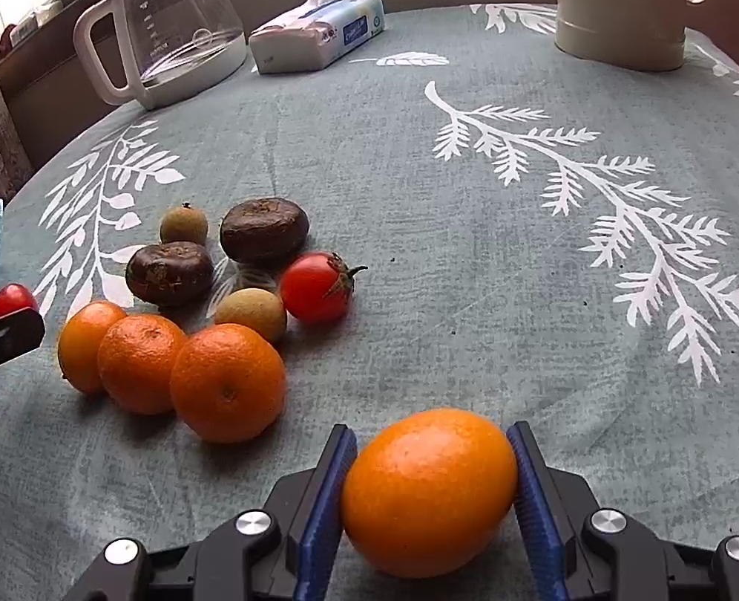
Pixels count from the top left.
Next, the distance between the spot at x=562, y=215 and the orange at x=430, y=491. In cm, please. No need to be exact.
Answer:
15cm
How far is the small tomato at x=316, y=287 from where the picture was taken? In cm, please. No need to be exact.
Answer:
17cm
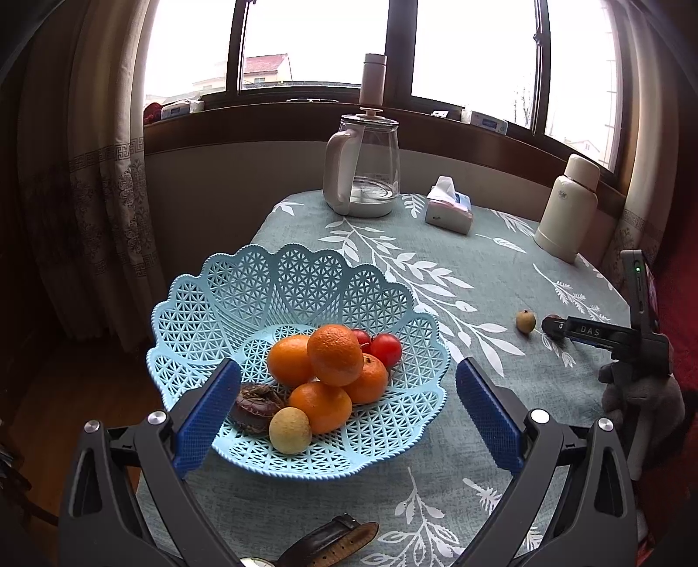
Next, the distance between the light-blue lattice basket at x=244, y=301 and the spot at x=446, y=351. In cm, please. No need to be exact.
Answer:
18cm
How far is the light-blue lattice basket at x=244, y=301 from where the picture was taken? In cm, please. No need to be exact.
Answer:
24cm
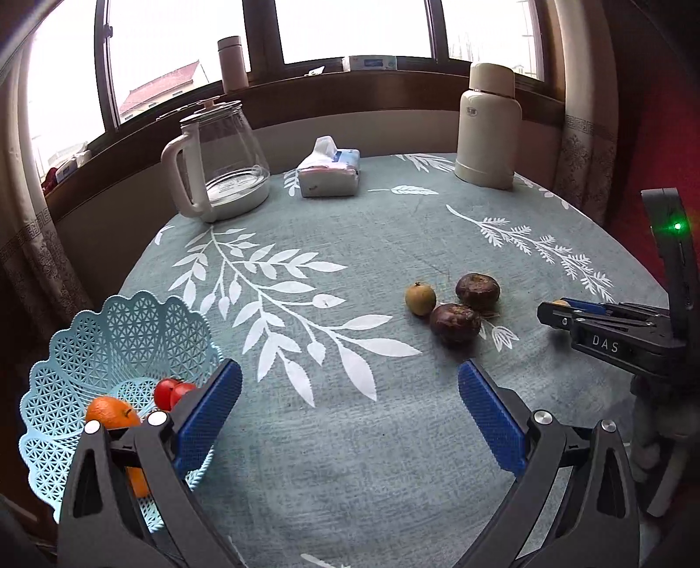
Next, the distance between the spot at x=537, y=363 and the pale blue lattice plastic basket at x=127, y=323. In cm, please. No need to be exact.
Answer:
37cm
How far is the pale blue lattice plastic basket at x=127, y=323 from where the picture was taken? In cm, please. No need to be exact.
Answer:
19cm
